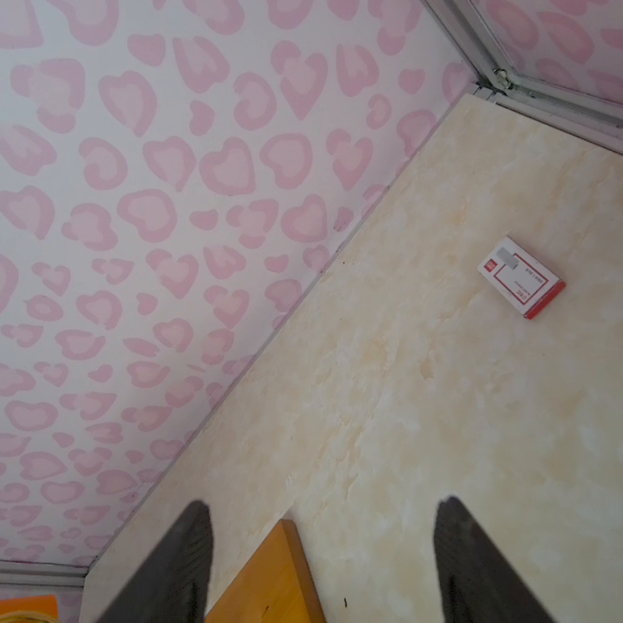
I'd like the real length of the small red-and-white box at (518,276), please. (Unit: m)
0.07 metres.
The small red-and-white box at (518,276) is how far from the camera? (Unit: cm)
36 centimetres.
